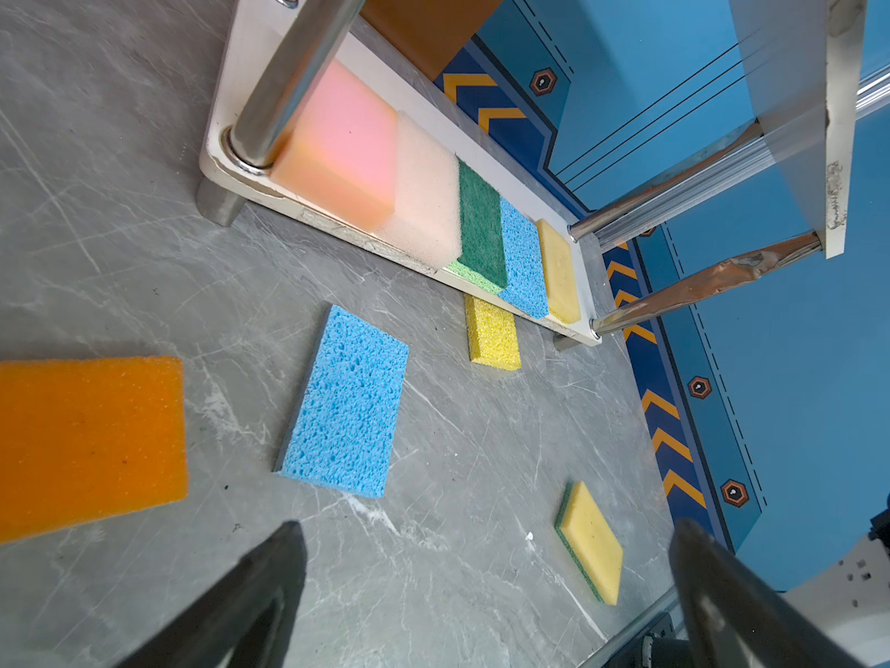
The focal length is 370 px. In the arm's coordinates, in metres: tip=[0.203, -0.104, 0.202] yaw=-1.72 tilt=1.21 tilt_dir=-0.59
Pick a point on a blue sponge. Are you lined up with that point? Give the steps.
Blue sponge: at (345, 405)
Where the gripper would land if it went straight down: (217, 560)
Offset right in the image ~ 0.050 m
Offset up in the image ~ 0.092 m
Image right, in the arm's axes = (cos(yaw), sin(yaw)) = (cos(-1.72), sin(-1.72)) = (-0.149, -0.989)
Image up, in the arm's axes = (-sin(yaw), cos(yaw)) = (0.989, -0.149)
Move = offset right * image right + offset up * image up = 0.050 * (-0.149, -0.989) + 0.092 * (0.989, -0.149) = (0.084, -0.063) m
New position = tip + move = (0.203, -0.104) + (0.084, -0.063) = (0.287, -0.167) m
Distance to move = sqrt(0.084**2 + (-0.063)**2) = 0.105 m
Lined up (within 0.02 m)? 0.105 >= 0.02, so no
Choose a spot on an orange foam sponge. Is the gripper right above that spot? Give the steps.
Orange foam sponge: at (74, 446)
Where the gripper would land if it went straight down: (217, 560)
Offset right in the image ~ -0.075 m
Offset up in the image ~ 0.040 m
Image right, in the arm's axes = (cos(yaw), sin(yaw)) = (cos(-1.72), sin(-1.72)) = (-0.149, -0.989)
Image up, in the arm's axes = (-sin(yaw), cos(yaw)) = (0.989, -0.149)
Move = offset right * image right + offset up * image up = -0.075 * (-0.149, -0.989) + 0.040 * (0.989, -0.149) = (0.051, 0.068) m
New position = tip + move = (0.203, -0.104) + (0.051, 0.068) = (0.254, -0.036) m
Distance to move = sqrt(0.051**2 + 0.068**2) = 0.085 m
Lined up (within 0.02 m)? 0.085 >= 0.02, so no
